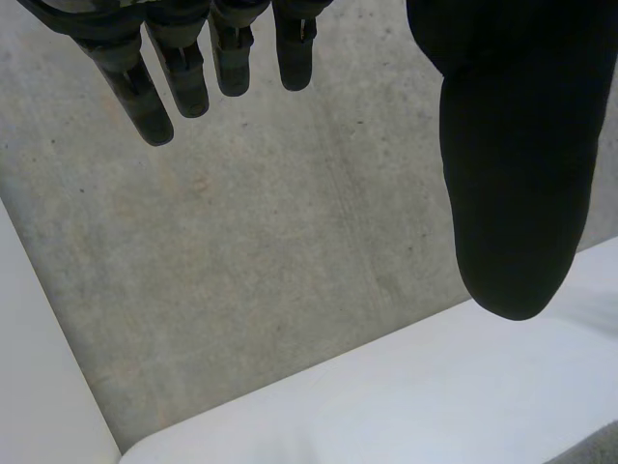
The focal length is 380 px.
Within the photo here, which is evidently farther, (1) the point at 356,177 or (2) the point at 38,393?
(1) the point at 356,177

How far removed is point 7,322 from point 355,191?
608 mm

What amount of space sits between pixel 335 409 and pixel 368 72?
2.011ft

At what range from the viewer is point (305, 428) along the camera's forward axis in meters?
0.587

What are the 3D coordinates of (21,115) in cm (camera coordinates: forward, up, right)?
(63.5, 20.3, -48.8)

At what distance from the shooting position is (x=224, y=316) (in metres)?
0.726

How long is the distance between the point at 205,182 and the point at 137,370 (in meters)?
0.376

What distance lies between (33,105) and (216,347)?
0.531 m

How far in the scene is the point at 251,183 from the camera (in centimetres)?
71.1

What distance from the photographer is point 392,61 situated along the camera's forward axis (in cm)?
73.6

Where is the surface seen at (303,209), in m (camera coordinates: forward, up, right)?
(0.733, 0.050, -0.012)

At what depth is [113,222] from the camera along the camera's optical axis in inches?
26.59

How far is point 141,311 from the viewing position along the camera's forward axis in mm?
698

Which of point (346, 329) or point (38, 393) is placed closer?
point (38, 393)

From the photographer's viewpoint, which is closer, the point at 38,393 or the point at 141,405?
the point at 38,393

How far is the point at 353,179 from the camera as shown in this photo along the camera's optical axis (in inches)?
29.33

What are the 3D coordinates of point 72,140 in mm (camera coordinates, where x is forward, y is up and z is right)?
(652, 164, -411)

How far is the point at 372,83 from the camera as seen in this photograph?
0.733 meters

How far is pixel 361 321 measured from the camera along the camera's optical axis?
2.549ft

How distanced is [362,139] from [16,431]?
705 millimetres

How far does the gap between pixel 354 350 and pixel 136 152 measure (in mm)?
561
